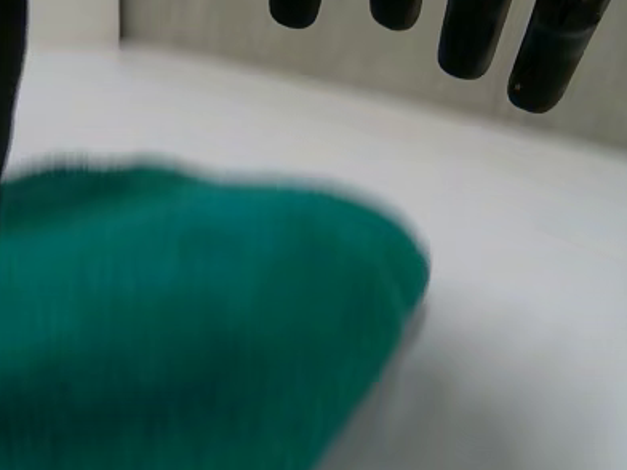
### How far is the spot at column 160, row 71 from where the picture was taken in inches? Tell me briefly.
That's 28.3 inches.

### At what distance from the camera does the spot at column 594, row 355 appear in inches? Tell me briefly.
Close to 10.5 inches.

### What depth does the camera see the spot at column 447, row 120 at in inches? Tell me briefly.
I'd say 25.4 inches.

